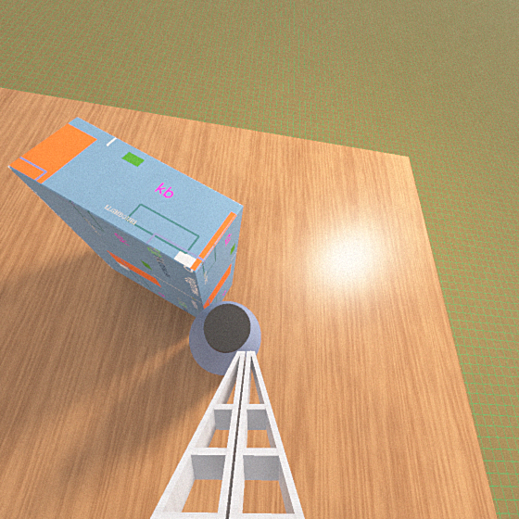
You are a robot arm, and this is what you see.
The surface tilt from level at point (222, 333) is 0°.
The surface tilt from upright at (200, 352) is 28°.
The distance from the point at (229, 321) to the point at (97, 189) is 11.8 centimetres.
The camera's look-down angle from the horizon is 65°.
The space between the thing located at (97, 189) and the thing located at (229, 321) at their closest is 0.5 centimetres.
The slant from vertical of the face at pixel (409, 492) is 90°.
